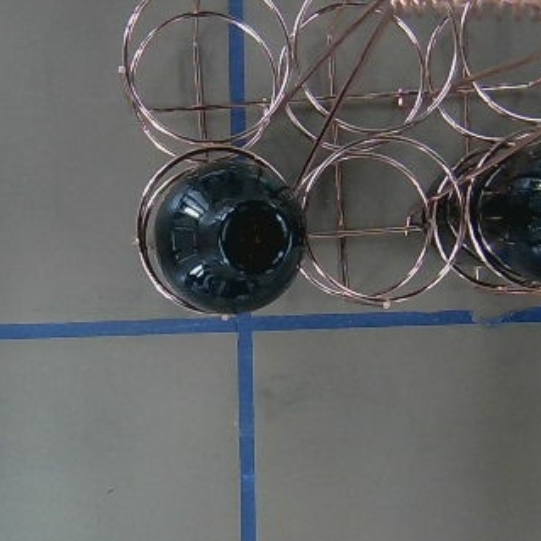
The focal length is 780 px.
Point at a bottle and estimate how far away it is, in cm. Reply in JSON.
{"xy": [228, 217], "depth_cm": 26.4}
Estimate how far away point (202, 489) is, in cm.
53.0
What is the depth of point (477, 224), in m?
0.41
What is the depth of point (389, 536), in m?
0.54
